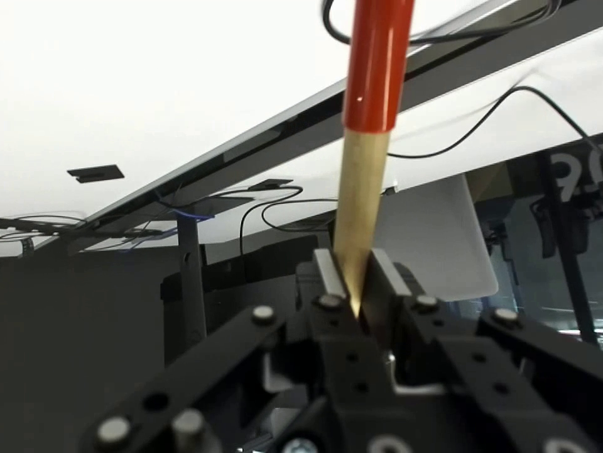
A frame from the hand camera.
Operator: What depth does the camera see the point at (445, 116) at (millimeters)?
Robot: 763
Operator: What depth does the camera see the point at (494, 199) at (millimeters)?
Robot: 4799
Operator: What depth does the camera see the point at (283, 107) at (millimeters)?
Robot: 619
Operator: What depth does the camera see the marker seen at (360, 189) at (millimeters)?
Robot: 147
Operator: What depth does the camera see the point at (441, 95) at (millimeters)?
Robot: 646
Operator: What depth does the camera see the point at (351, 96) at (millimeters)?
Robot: 134
